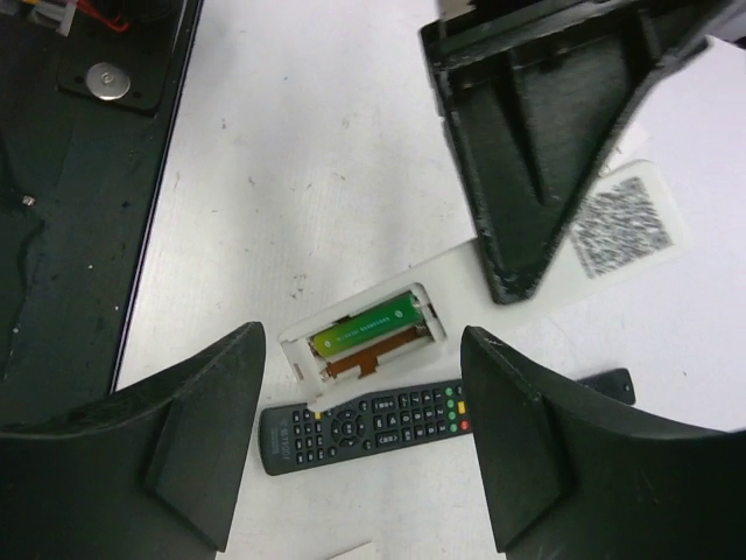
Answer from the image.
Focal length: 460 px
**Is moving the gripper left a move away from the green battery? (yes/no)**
yes

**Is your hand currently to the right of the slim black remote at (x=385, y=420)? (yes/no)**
no

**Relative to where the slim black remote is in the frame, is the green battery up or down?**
up

